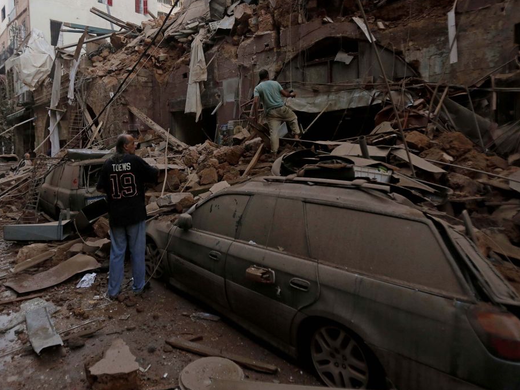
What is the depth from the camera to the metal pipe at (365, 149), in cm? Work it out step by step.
Opposite edges: (361, 136), (366, 158)
True span across the view ≈ 34.2 cm
Span in pixels = √((366 − 361)² + (158 − 136)²) = 23 px
Focal length ≈ 340 px
Distance = focal length × true span / span in pixels = 340 × 34.2 / 23 = 505.6 cm
